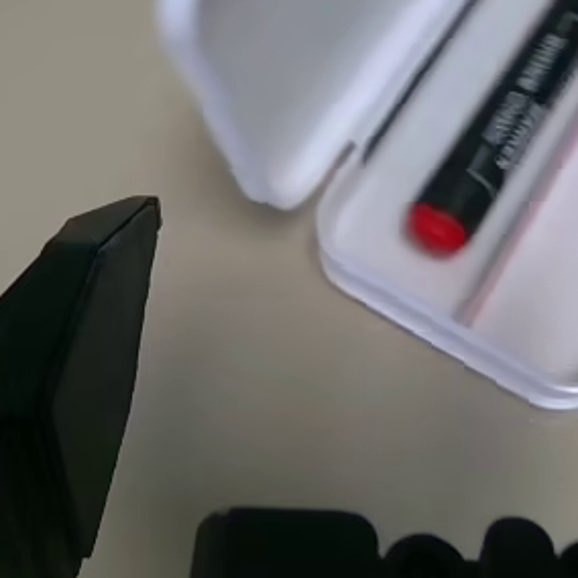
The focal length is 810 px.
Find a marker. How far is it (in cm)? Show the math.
Position in the image: (467, 182)
Edges: (507, 70), (555, 102)
Size in pixels = sqrt((555 - 507)^2 + (102 - 70)^2) = 58 px
Real size ≈ 1.6 cm
Distance = focal length * real size / size in pixels = 810 * 1.6 / 58 = 22.3 cm
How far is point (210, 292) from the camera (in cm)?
21.4
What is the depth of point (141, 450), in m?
0.198
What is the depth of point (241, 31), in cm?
16.4
